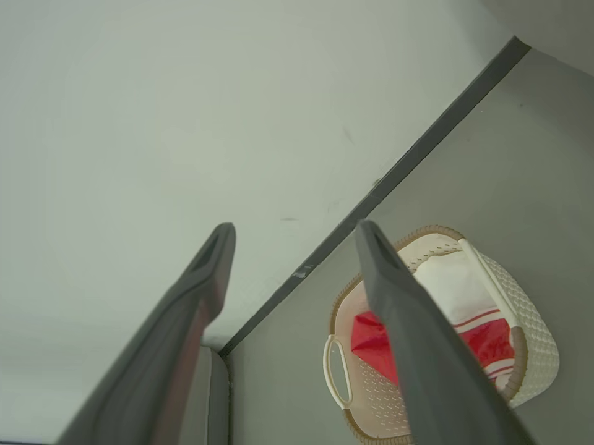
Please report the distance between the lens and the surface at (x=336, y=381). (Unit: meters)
Approximately 0.708 meters.
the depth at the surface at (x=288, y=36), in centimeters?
46.0 centimeters from the camera.
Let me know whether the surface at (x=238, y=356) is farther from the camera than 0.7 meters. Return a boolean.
true
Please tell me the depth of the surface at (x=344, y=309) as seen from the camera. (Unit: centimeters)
I'd estimate 55.6 centimeters.
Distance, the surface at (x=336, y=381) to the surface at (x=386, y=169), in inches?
Estimated: 19.5 inches.
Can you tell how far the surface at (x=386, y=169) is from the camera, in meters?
It's 0.691 meters away.
